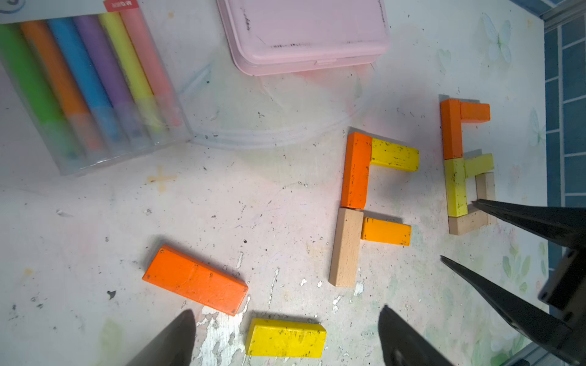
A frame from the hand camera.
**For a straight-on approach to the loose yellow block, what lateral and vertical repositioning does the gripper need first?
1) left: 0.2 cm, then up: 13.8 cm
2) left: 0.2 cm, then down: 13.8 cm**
2

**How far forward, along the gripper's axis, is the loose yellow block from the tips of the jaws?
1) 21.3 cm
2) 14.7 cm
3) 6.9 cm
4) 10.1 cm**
3

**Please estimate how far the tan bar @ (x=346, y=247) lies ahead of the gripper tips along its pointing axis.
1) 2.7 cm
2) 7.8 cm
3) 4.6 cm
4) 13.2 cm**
4

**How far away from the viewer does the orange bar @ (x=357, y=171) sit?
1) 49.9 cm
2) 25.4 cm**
2

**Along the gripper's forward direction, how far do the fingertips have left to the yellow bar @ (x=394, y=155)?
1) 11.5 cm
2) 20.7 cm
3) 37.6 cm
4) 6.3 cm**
2

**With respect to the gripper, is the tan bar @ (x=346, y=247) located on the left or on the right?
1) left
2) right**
2

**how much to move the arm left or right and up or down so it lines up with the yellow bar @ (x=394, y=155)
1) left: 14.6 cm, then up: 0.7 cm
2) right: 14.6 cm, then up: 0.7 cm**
2

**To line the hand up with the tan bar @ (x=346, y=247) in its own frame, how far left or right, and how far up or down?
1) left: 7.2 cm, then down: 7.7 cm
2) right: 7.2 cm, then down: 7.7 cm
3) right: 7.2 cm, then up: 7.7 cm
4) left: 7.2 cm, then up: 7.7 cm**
2

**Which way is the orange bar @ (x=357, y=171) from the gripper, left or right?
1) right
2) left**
1

